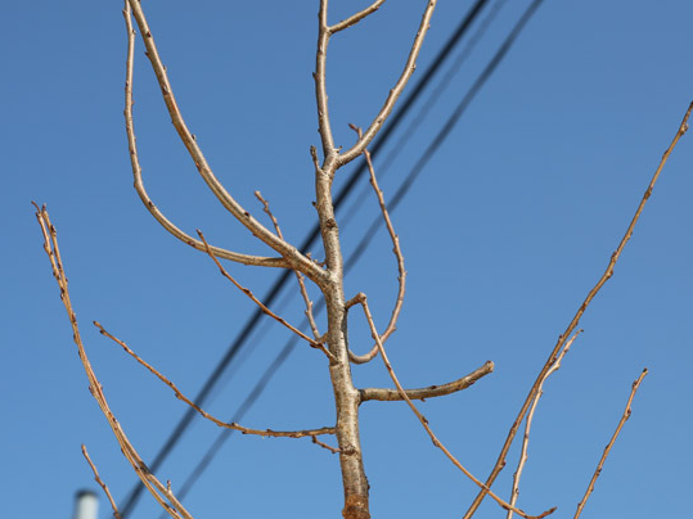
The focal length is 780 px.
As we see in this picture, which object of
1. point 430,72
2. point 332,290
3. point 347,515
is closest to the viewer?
point 347,515

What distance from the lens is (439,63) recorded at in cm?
275

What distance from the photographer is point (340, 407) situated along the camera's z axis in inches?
60.5

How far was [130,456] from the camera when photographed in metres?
1.42

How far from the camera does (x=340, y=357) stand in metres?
1.59

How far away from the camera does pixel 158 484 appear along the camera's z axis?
4.56ft

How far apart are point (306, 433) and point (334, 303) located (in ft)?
0.91

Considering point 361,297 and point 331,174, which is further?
point 331,174

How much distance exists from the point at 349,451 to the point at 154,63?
2.83 feet

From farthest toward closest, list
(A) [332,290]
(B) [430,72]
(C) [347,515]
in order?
(B) [430,72] → (A) [332,290] → (C) [347,515]

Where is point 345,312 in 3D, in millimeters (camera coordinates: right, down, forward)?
(-3, 113, 1647)

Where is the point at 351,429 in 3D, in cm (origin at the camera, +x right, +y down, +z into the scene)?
(1, 33, 151)

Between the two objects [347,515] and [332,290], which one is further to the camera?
[332,290]

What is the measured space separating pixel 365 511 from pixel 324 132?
2.89 feet

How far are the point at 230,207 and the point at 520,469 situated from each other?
0.79 metres

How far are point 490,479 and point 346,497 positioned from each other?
0.89 feet

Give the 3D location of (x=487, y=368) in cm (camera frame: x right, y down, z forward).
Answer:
(28, 22, 156)

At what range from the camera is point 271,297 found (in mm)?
2954

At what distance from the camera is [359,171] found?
8.87 feet

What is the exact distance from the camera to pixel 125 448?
142cm

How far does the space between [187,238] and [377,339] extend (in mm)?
577

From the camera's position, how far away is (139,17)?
1.60m

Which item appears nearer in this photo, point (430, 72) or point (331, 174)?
point (331, 174)
